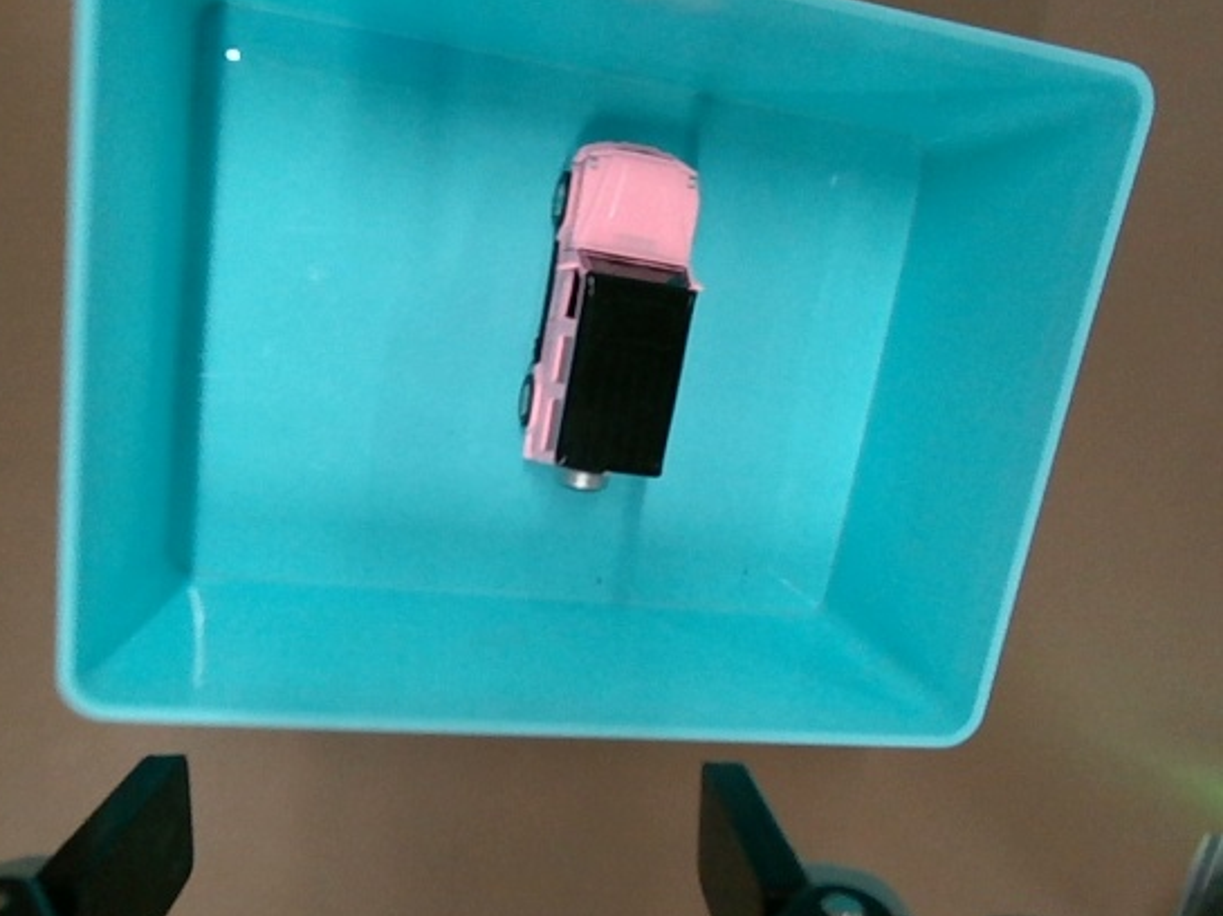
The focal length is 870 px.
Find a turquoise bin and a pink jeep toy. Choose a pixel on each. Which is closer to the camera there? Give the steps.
Turquoise bin: pixel (138, 369), depth ≈ 28.9 cm
Pink jeep toy: pixel (613, 313), depth ≈ 32.0 cm
Depths: 28.9 < 32.0
Answer: turquoise bin
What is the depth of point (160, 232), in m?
0.299
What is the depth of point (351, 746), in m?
0.393
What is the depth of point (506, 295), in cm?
36.0
